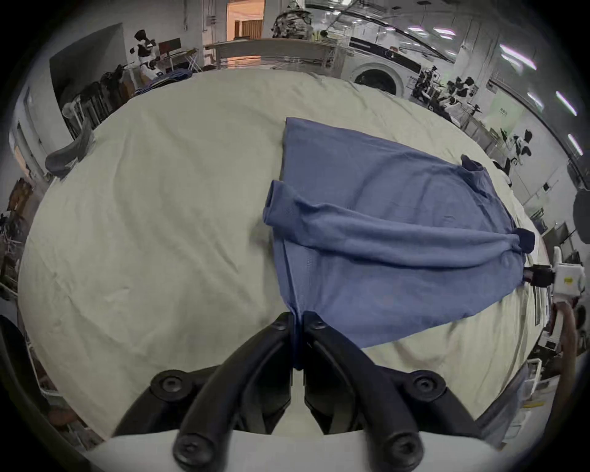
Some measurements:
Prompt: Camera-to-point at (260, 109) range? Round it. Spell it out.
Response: twenty-seven centimetres

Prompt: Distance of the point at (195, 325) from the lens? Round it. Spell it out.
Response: twelve centimetres

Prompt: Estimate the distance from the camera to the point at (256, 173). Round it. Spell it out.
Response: nineteen centimetres

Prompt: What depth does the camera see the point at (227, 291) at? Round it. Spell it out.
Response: thirteen centimetres

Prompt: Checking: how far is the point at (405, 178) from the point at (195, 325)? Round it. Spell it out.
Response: thirty-two centimetres

